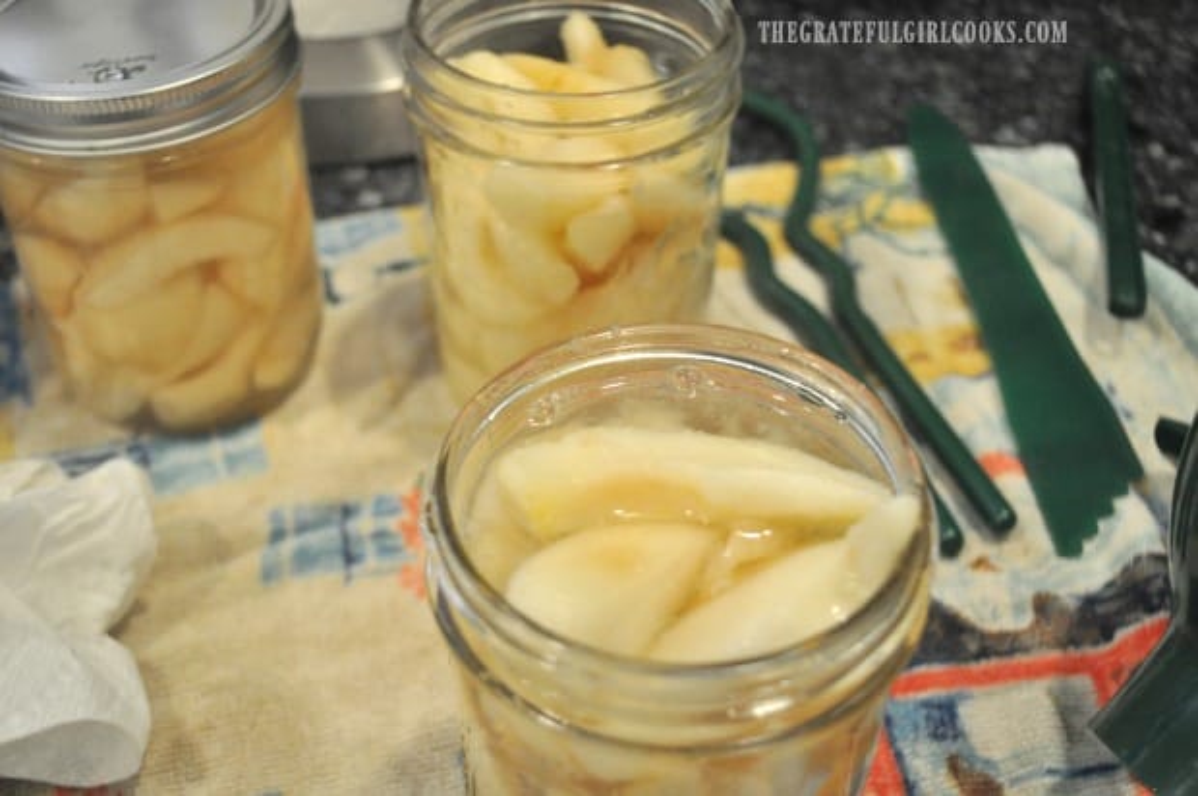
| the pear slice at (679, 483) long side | 7.1 centimeters |
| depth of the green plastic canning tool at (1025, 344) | 54.2 centimeters |
